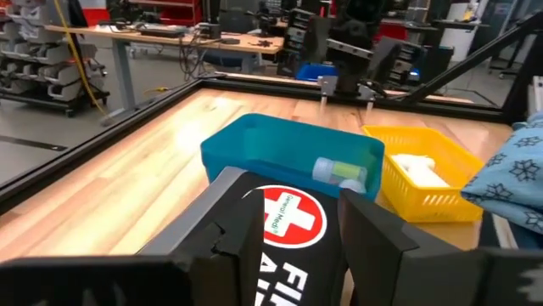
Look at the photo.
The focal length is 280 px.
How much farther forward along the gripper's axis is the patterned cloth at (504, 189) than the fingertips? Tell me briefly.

0.054 m forward.

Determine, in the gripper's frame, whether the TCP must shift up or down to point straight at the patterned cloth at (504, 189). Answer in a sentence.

For pointing at the patterned cloth at (504, 189), the required vertical shift in the end effector's frame is down.

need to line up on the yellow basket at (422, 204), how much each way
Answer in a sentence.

The offset is 0.139 m right and 0.085 m down.

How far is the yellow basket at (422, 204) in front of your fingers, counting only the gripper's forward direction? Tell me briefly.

Around 0.146 m forward.

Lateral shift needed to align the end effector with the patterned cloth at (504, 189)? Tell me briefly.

0.132 m right.

